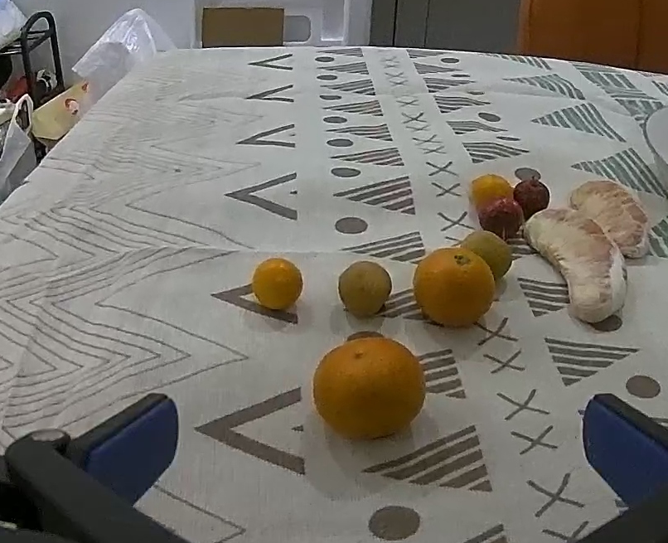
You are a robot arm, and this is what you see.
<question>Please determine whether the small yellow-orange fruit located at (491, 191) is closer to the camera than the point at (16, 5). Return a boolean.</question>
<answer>true</answer>
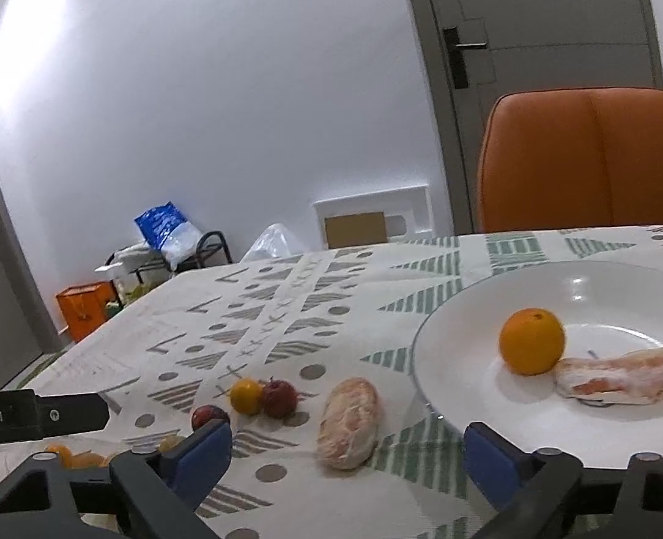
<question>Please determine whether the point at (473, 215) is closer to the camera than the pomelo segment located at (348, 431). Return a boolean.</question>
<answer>false</answer>
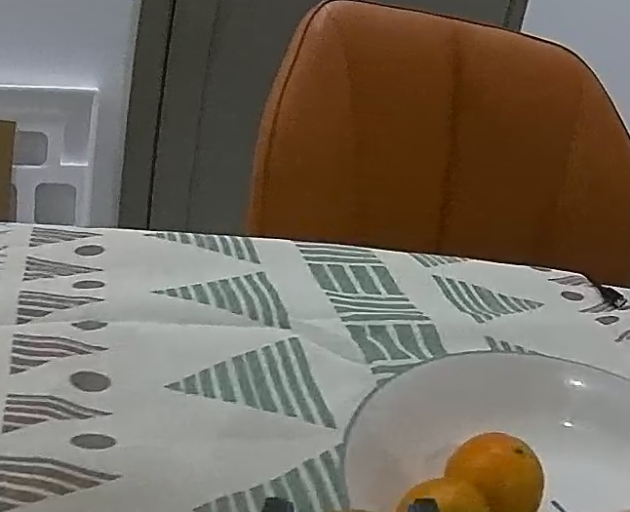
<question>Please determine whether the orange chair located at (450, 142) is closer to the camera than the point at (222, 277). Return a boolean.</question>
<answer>false</answer>
